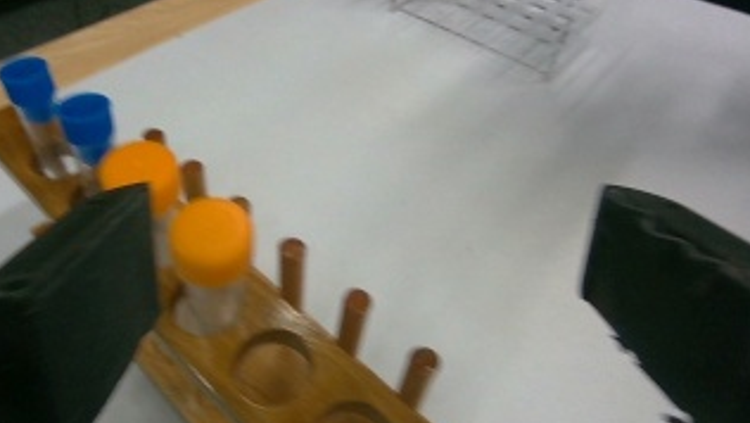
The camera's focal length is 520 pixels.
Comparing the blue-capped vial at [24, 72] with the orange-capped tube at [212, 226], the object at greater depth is the blue-capped vial.
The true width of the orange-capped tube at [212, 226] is 1.8 centimeters.
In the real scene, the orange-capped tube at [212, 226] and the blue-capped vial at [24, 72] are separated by 10.2 centimeters, point to point.
